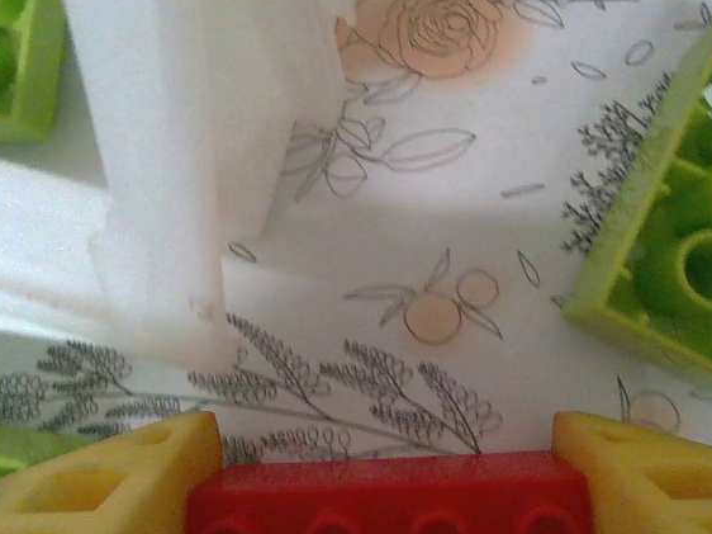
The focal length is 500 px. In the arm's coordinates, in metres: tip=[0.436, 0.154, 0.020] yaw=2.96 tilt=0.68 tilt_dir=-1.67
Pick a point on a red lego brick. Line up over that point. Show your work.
Red lego brick: pixel (390, 505)
Going straight down, the gripper lands at: (387, 439)
Error right in the image ≈ 0.001 m
Error up in the image ≈ -0.007 m
Image right, in the arm's axes = (cos(yaw), sin(yaw)) = (cos(2.96), sin(2.96)) = (-0.984, 0.181)
Image up, in the arm's axes = (-sin(yaw), cos(yaw)) = (-0.181, -0.984)
Move = error right · image right + error up · image up = 0.001 · (-0.984, 0.181) + (-0.007) · (-0.181, -0.984) = (0.000, 0.007) m
Goal = tip + move = (0.436, 0.154) + (0.000, 0.007) = (0.436, 0.161) m
Length of the move = √(0.000² + 0.007²) = 0.007 m
Lined up already (within 0.02 m)? 0.007 < 0.02, so yes
